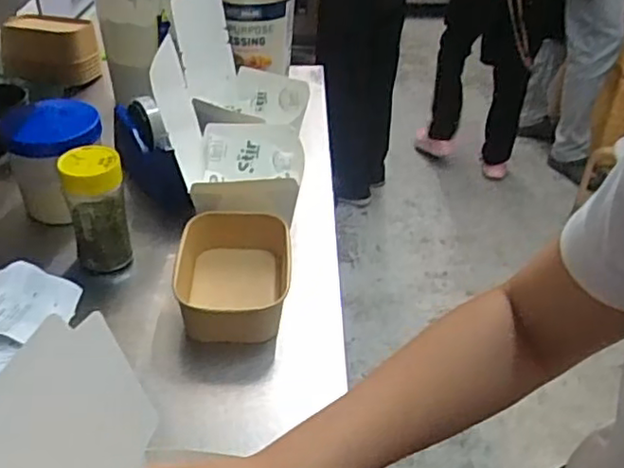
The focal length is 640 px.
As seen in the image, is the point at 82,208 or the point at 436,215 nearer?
the point at 82,208

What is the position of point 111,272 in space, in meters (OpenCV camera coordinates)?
(-0.231, 0.045, 0.722)

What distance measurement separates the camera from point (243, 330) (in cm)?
65.1

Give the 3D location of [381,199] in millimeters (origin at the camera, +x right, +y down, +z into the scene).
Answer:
(244, -121, 2271)

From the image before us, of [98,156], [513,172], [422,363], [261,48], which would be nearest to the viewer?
[422,363]

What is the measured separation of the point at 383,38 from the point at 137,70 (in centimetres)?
128.4

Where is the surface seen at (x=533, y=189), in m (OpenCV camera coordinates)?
(0.760, -0.153, 2.230)

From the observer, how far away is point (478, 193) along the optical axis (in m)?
2.258

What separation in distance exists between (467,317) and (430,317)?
4.814 feet

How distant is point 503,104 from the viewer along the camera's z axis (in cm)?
248.5

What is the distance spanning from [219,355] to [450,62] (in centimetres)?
211.1

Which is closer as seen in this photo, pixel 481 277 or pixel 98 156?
pixel 98 156

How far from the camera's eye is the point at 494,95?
2509 mm

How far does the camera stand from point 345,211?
222.4cm

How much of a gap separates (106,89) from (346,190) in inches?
48.88

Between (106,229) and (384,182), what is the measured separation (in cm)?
170.6

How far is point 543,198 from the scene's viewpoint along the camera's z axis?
7.127ft

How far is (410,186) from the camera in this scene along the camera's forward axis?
91.25 inches

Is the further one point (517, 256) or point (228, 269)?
point (517, 256)

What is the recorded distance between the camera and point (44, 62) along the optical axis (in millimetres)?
1065

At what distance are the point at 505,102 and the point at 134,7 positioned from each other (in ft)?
6.067

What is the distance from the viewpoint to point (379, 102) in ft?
7.254

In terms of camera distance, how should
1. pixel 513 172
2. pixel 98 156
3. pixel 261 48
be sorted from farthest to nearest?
1. pixel 513 172
2. pixel 261 48
3. pixel 98 156
